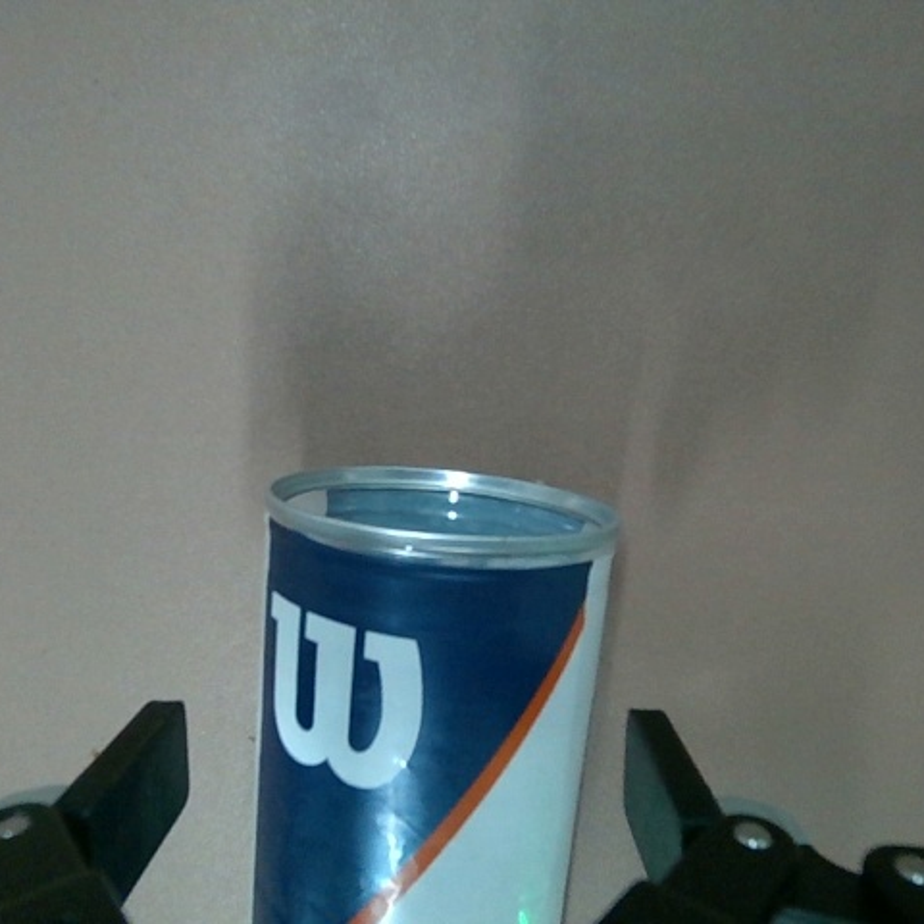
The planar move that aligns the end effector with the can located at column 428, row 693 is 0.01 m to the right and 0.03 m up.
